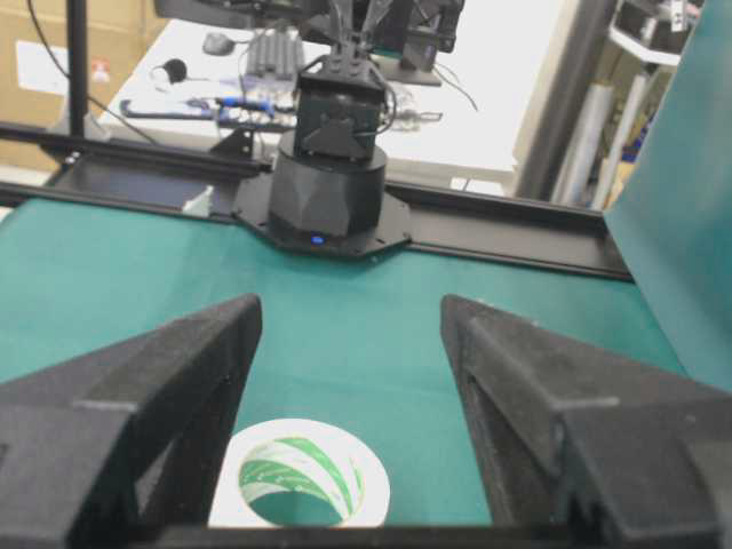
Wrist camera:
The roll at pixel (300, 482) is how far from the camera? 0.482 meters.
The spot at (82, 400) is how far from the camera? 0.090 meters.
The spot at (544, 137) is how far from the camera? 3.139 meters.
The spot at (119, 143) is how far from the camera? 0.918 meters.
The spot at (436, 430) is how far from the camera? 0.573 meters.
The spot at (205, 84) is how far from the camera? 1.414 meters.
